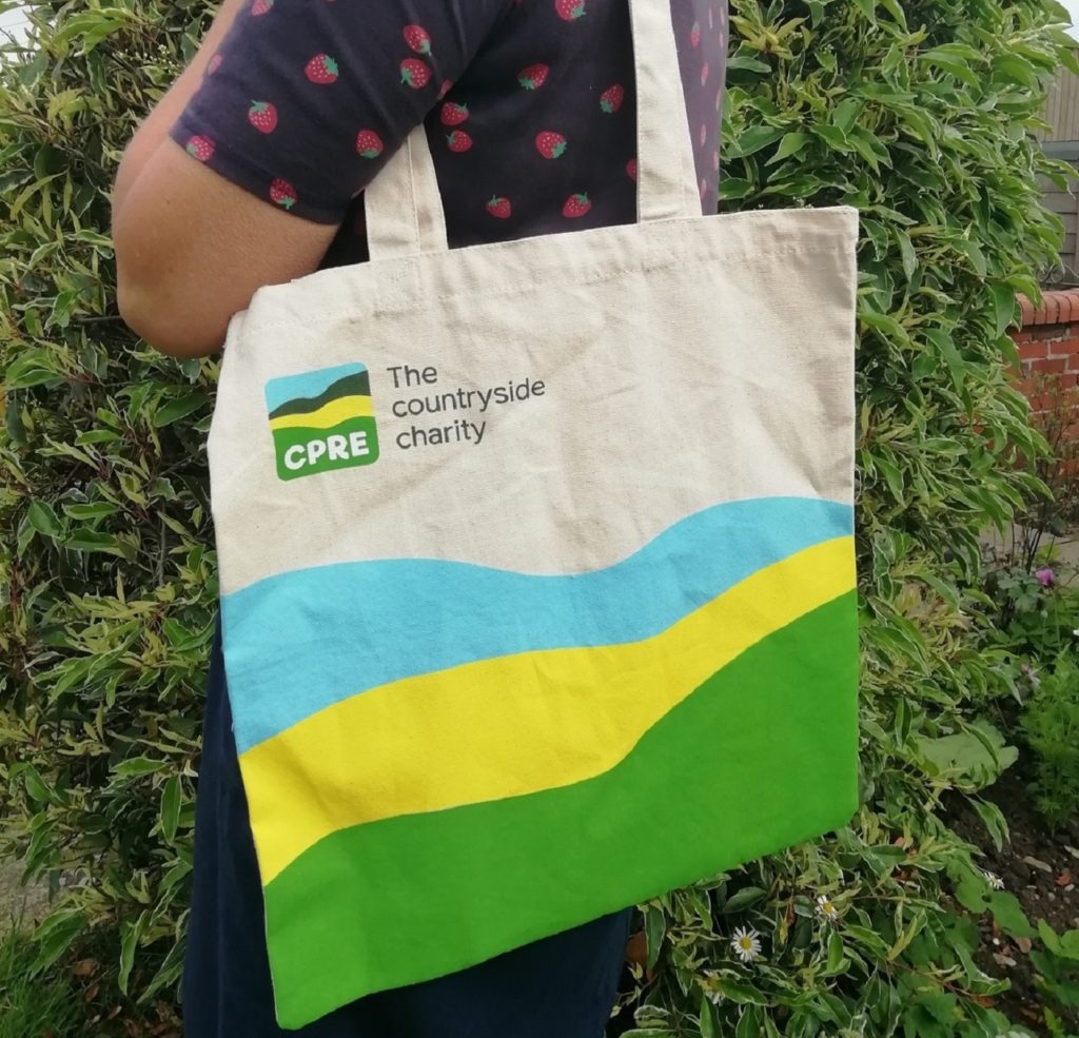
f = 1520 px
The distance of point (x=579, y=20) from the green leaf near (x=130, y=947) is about 31 inches.
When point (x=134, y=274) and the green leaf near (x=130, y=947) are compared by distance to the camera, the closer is point (x=134, y=274).
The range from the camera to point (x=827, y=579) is 28 inches.
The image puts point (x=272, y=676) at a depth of 24 inches.
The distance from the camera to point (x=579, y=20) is 24 inches.
